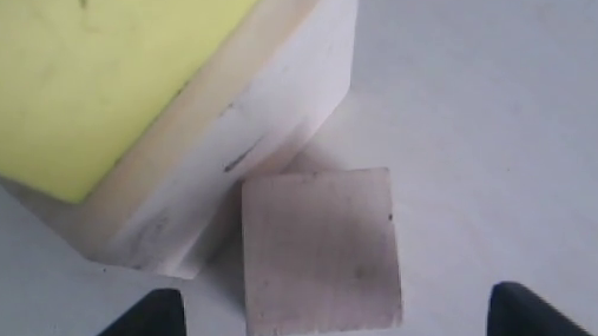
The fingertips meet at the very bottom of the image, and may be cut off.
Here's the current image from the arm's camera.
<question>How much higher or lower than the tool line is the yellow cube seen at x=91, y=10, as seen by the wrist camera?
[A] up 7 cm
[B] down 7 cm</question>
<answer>A</answer>
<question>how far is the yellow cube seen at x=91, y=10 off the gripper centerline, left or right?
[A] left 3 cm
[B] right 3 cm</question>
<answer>A</answer>
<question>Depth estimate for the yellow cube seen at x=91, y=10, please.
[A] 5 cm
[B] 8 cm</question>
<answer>B</answer>
